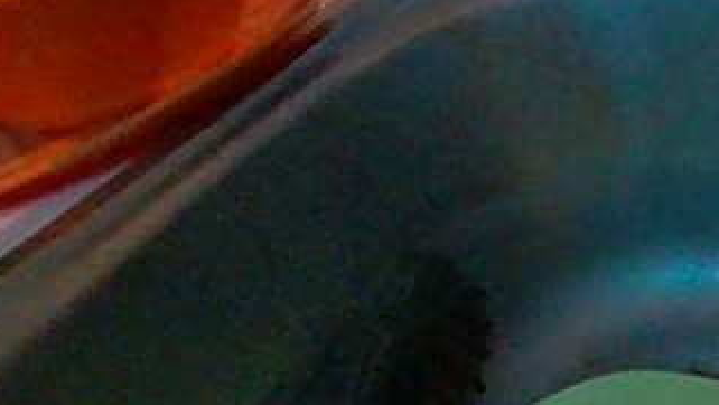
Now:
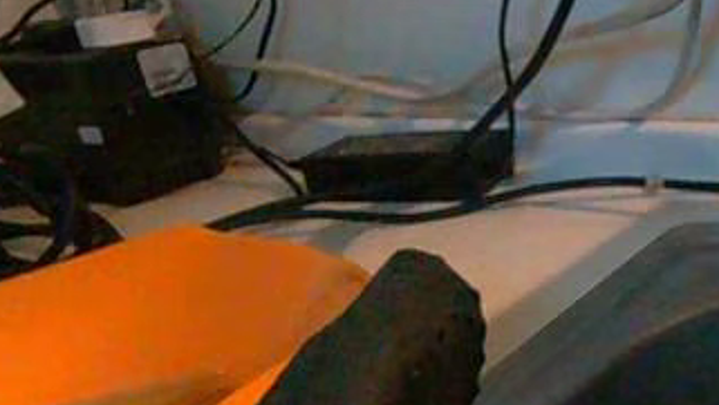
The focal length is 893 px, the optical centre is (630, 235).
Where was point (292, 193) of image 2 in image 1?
hidden
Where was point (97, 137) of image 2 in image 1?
out of view
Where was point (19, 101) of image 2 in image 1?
out of view
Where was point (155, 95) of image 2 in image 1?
out of view
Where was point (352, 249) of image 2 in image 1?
hidden
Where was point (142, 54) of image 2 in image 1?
out of view
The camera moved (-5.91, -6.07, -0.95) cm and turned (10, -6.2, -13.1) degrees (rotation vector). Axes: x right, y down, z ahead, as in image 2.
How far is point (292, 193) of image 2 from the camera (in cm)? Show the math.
Same point in image 1: hidden, so can't triangulate
Depth ≈ 58.7 cm
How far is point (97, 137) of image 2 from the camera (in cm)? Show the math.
Same point in image 1: out of view, so can't triangulate
Depth ≈ 60.1 cm
